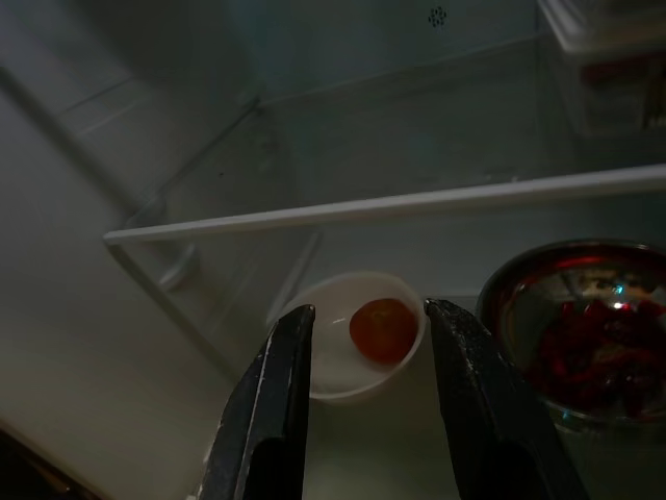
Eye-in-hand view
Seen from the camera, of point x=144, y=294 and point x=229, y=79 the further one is point x=229, y=79.
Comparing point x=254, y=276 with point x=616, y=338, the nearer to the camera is point x=616, y=338.
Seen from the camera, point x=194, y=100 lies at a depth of 38.8 cm.
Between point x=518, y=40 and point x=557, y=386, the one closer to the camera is point x=557, y=386.
